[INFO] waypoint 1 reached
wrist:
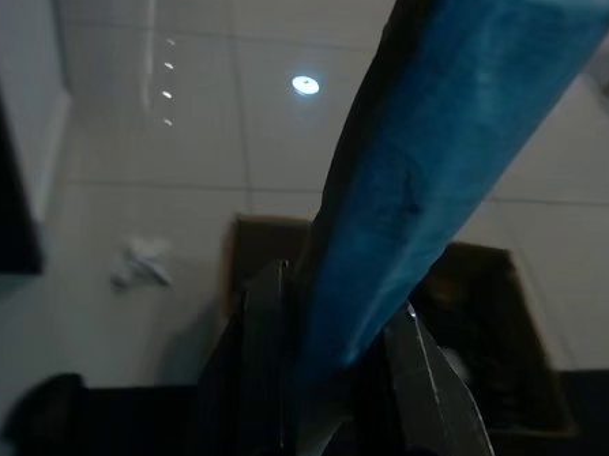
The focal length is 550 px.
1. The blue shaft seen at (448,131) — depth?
2.3 inches
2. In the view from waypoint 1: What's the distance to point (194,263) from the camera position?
33.6 inches
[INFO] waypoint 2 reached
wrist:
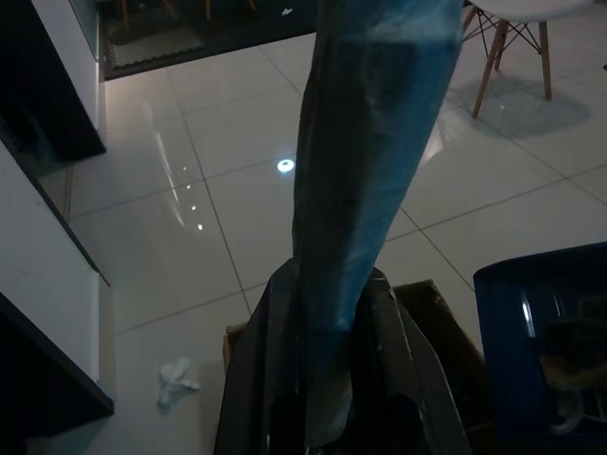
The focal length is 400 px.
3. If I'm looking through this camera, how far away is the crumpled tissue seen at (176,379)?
32.7 inches
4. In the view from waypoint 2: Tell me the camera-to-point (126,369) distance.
33.7 inches
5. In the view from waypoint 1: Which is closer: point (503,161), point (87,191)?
point (503,161)
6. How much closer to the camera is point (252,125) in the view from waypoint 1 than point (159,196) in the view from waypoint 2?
6.9 inches
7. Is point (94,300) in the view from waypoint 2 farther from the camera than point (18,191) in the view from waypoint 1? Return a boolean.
true
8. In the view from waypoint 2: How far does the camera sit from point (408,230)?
42.5 inches
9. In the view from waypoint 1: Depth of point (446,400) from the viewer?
2.7 inches
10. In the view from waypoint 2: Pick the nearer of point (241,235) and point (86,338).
point (86,338)
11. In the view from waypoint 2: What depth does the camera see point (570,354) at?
20.9 inches
